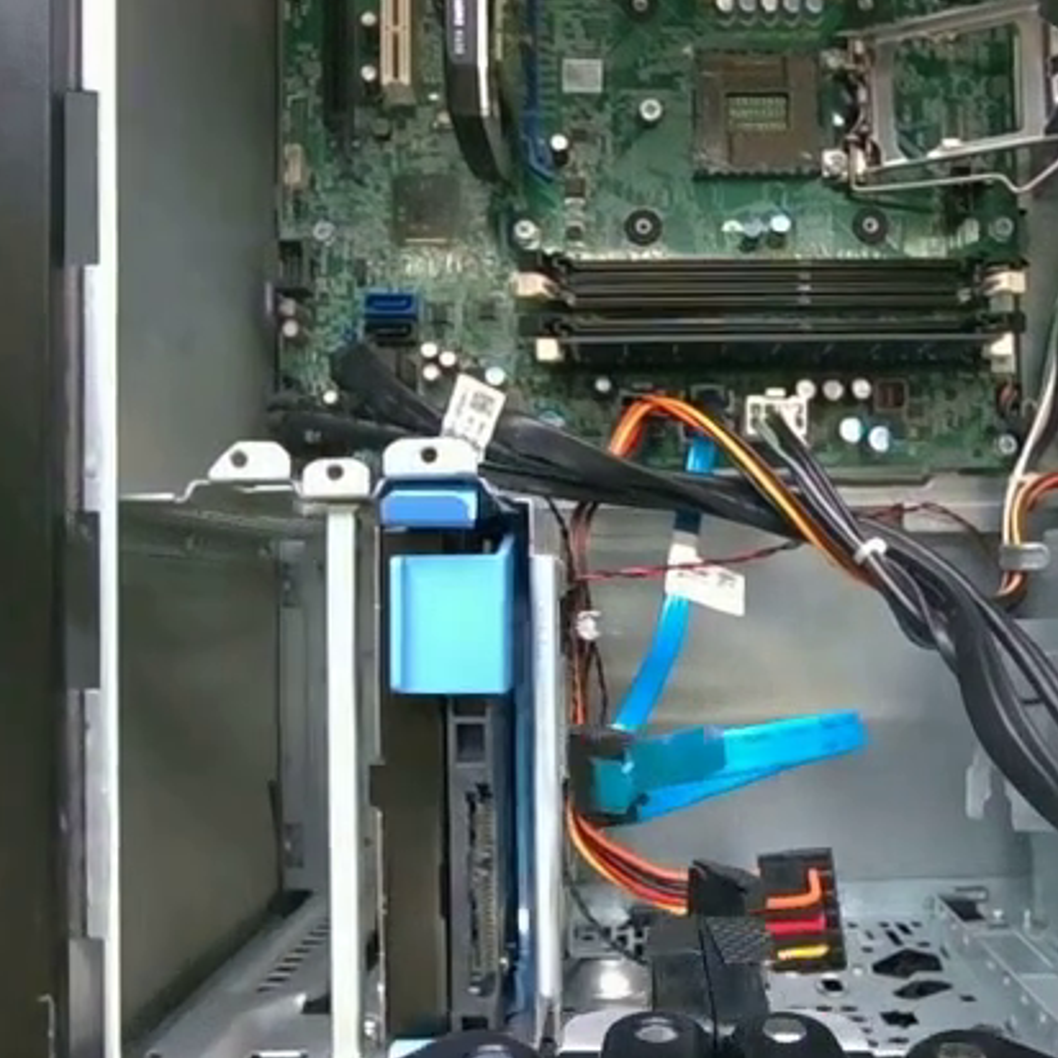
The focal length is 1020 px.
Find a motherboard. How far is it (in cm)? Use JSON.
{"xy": [566, 188], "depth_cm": 33.4}
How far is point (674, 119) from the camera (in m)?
0.34
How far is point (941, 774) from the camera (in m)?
0.35
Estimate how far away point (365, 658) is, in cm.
20.0
